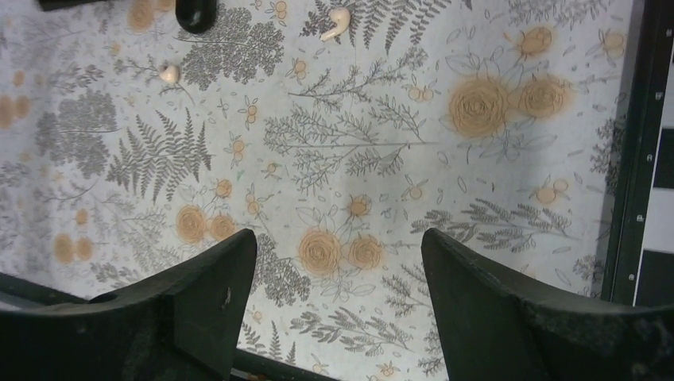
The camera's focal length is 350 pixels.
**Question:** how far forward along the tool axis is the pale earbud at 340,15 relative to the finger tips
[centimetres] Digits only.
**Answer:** 21.4

